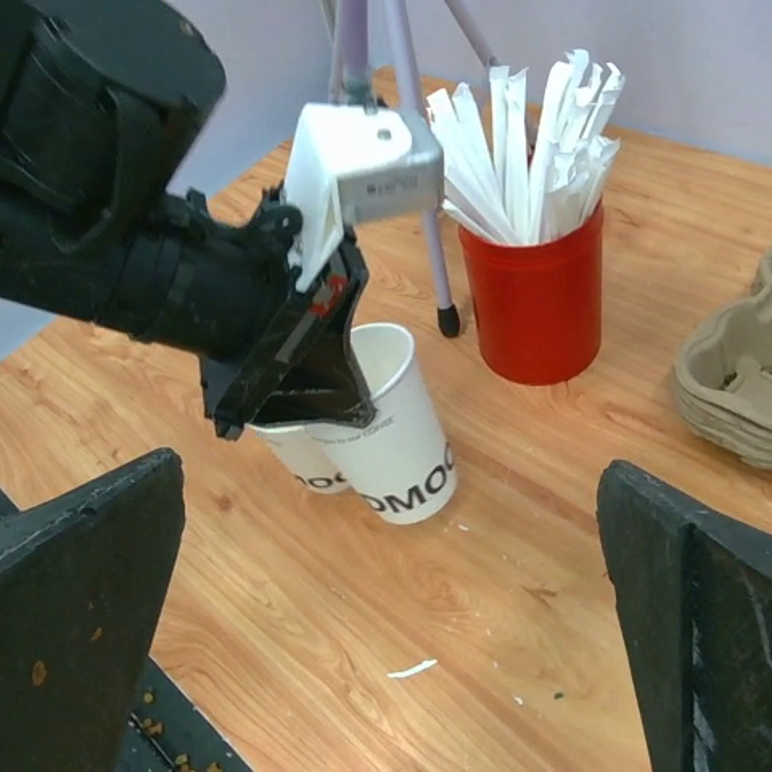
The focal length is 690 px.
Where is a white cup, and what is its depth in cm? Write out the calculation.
Location: (391, 457)
Edges: (323, 446), (434, 409)
Span in the image = √((434 − 323)² + (446 − 409)²) = 117 px
Physical span ≈ 7.1 cm
Distance from the camera = focal length × physical span / span in the image = 690 × 7.1 / 117 = 41.9 cm
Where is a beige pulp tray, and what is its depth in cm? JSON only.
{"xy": [771, 365], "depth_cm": 49.8}
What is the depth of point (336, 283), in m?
0.273
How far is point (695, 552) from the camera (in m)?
0.095
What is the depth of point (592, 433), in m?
0.543
